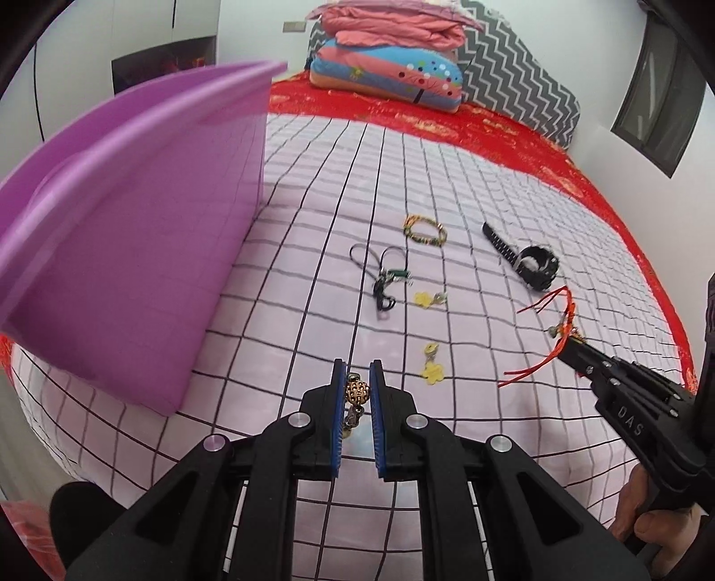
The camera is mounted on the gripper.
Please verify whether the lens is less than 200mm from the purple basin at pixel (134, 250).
Yep.
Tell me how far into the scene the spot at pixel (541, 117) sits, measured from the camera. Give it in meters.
Around 1.196m.
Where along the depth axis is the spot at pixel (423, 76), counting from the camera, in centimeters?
Around 77.8cm.
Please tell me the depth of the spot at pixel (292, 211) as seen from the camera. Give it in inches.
Around 13.0in.
